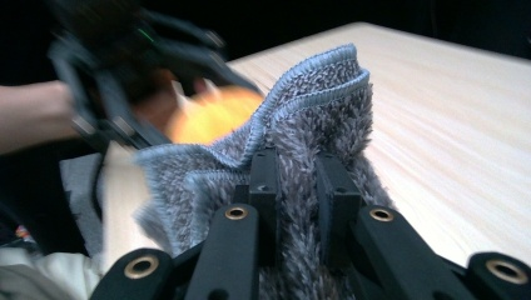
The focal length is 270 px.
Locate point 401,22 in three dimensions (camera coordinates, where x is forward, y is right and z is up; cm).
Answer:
(134.9, 68.0, 64.0)

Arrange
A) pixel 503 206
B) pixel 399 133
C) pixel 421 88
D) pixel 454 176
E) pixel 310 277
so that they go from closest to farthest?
1. pixel 310 277
2. pixel 503 206
3. pixel 454 176
4. pixel 399 133
5. pixel 421 88

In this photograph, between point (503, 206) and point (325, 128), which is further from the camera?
point (503, 206)

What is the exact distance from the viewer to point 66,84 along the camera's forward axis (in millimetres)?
167

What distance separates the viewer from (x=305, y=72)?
99 millimetres

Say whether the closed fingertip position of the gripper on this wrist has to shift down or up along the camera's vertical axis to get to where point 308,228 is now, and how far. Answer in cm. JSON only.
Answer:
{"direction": "down", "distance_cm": 1.7}

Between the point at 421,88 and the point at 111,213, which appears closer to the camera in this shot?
the point at 111,213

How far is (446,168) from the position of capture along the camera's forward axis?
26.6 cm

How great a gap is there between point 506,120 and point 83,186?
5.007 feet

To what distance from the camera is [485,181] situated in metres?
0.248

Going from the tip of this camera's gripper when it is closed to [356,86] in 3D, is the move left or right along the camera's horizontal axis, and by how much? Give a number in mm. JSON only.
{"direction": "right", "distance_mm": 23}

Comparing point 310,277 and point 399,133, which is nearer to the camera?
point 310,277

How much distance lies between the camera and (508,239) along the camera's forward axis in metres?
0.204

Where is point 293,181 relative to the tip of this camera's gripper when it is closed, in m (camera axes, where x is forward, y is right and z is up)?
(-0.023, 0.000, -0.004)

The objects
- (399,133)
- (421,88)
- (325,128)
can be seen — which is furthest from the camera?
(421,88)

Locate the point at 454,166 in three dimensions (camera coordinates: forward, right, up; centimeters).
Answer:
(26.6, 18.7, -1.7)

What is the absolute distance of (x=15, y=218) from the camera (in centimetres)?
40.3

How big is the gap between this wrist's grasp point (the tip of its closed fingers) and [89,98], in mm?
140

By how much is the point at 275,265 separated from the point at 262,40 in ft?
2.876

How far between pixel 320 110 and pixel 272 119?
0.018 m

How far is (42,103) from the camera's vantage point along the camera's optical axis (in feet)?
0.907

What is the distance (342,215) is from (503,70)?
1.577 ft

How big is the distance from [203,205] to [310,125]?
47 millimetres

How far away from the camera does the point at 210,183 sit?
3.83 inches

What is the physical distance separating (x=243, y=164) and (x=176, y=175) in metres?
0.028

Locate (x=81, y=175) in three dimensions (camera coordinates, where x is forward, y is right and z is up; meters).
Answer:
(1.359, -0.920, -0.130)

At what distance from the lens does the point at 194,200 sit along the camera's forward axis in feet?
0.324
